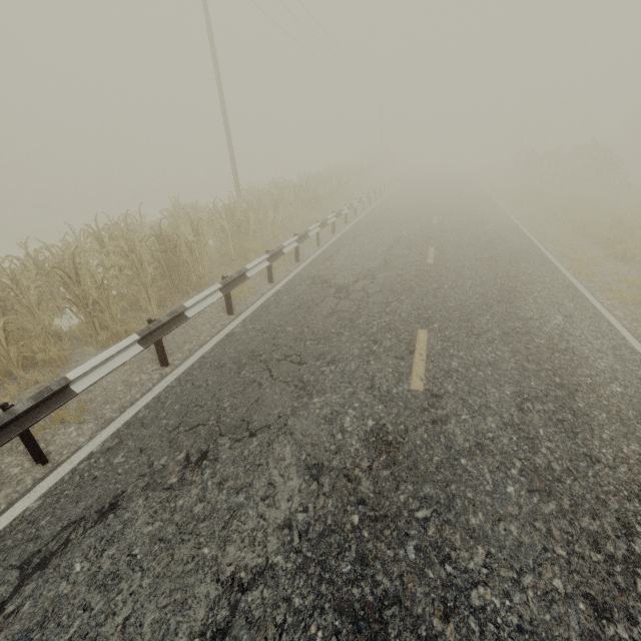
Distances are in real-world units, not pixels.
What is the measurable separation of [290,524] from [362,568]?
699 millimetres

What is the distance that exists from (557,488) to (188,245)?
837 cm

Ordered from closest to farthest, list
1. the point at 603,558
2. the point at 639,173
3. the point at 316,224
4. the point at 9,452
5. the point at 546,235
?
the point at 603,558 < the point at 9,452 < the point at 316,224 < the point at 546,235 < the point at 639,173

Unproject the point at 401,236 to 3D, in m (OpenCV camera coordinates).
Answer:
(3.07, -3.18, 12.19)

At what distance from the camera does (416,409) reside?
415cm

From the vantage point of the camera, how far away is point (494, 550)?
8.86 ft

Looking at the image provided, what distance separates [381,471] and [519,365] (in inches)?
122

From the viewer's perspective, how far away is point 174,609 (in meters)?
2.38

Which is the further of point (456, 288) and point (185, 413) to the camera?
point (456, 288)

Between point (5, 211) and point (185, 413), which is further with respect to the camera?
point (5, 211)

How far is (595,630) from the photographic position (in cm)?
225

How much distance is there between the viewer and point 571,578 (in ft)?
8.29

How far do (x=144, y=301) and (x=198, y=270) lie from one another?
1890 mm

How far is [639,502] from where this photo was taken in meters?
3.09

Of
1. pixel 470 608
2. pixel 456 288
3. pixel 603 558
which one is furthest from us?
pixel 456 288

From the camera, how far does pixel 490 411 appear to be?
412 cm

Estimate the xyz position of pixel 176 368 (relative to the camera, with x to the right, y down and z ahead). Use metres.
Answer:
(-2.35, 0.78, 5.24)

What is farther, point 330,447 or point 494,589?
point 330,447

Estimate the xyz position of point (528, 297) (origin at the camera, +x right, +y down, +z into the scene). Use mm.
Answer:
(4716, -511, 7273)

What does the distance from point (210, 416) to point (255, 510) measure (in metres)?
1.51

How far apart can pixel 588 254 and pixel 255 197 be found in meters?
13.6
